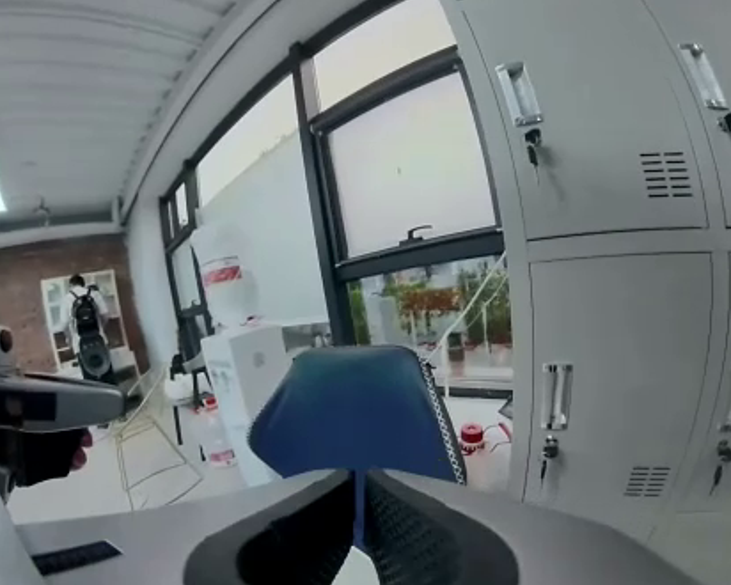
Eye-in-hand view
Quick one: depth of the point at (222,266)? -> approx. 1.11 metres
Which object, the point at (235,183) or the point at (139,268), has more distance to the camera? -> the point at (139,268)
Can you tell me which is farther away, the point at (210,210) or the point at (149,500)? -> the point at (210,210)
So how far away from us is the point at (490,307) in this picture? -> approx. 1.19 metres
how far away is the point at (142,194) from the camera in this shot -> approx. 2.81 metres
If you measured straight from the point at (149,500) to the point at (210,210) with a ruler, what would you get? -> approx. 2.44 metres
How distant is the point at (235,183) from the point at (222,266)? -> approx. 1.34 metres
